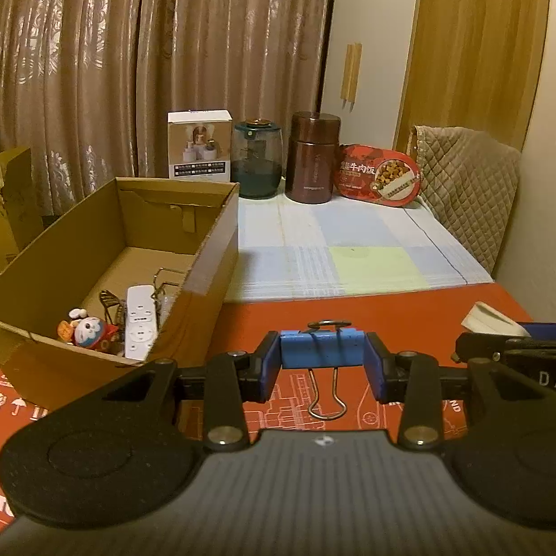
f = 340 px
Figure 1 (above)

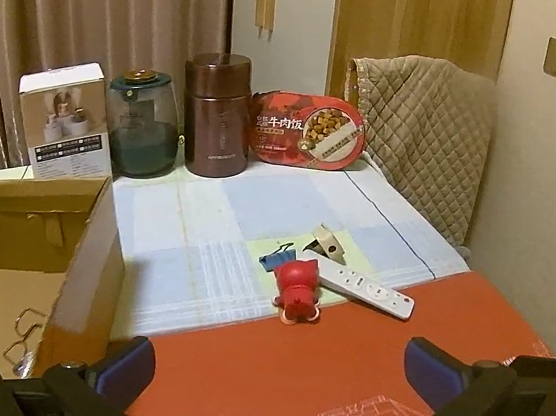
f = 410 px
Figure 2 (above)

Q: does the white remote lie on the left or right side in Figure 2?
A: right
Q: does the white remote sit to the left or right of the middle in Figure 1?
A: left
